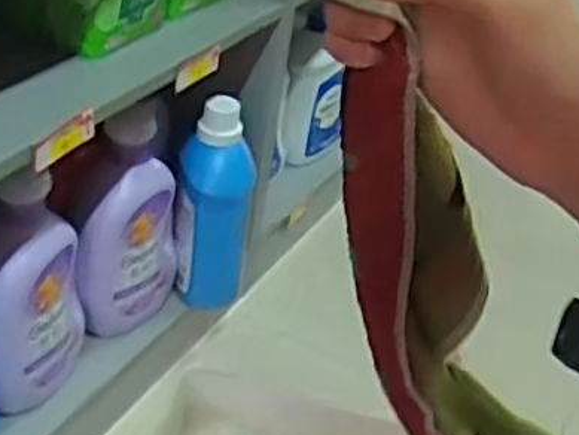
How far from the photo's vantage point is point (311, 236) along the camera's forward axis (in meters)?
1.375

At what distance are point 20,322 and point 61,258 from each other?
86 mm

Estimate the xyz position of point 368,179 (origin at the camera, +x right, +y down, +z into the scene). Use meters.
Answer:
(0.038, -0.019, 0.430)

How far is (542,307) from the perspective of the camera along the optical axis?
3.558ft

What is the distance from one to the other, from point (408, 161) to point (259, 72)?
1.046 meters

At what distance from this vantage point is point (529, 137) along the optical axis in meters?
0.354

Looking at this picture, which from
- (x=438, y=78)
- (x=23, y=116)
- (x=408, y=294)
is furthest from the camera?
(x=23, y=116)

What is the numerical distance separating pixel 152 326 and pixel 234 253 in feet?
0.527

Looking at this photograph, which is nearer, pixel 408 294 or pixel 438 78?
pixel 438 78

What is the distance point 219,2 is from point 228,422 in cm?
54.8

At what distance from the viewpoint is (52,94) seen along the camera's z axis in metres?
0.921

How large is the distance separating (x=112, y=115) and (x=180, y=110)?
16.7cm

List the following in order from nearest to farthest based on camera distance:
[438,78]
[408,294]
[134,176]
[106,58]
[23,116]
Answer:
1. [438,78]
2. [408,294]
3. [23,116]
4. [106,58]
5. [134,176]

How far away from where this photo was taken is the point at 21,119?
2.845ft

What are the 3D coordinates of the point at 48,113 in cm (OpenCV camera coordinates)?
(-25.2, -10.8, 90.5)

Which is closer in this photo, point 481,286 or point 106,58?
point 481,286

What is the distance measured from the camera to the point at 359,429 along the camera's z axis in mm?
1158

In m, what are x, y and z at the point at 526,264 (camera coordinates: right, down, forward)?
(0.273, 0.054, 1.041)

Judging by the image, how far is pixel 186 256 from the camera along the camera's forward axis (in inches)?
48.32

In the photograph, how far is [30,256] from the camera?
38.79 inches

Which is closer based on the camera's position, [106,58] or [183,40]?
[106,58]

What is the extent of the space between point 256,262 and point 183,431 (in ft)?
1.415

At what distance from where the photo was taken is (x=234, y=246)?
1216 millimetres
